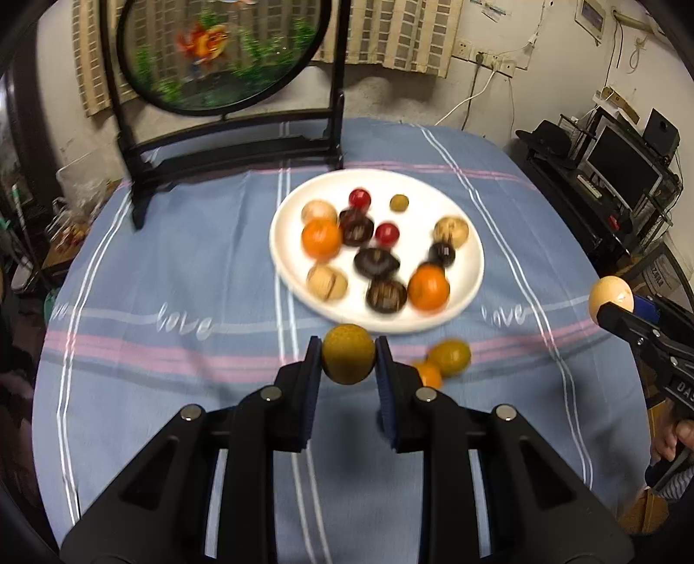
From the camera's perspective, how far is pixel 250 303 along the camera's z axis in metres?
0.269

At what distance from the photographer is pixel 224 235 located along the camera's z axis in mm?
317

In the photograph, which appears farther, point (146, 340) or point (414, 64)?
point (414, 64)

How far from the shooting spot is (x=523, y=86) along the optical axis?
0.809 meters

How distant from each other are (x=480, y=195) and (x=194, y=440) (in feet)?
1.567

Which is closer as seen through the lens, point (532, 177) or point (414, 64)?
point (414, 64)

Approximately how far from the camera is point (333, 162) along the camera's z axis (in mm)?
397

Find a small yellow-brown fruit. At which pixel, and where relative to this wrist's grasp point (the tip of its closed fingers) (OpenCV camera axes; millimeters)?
[348, 354], offset (1, -2, -22)

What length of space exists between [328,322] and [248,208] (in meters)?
0.203

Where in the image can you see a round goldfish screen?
(217, 57)

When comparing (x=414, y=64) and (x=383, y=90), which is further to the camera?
(x=383, y=90)

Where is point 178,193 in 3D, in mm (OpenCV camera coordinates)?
(-280, -136, 366)

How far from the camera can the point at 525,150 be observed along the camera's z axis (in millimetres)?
1097

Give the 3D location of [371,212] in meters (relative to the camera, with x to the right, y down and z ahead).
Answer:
(0.034, -0.087, 0.362)

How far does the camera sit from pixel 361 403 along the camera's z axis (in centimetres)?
22.1

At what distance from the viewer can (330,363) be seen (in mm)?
111

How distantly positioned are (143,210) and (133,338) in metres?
0.229

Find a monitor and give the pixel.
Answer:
(625,167)

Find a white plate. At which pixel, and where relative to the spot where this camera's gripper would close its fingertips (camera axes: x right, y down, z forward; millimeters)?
(471, 278), offset (143, -31, 151)

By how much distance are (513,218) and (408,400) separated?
1.379 feet

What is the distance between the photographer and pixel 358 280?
11.50 inches
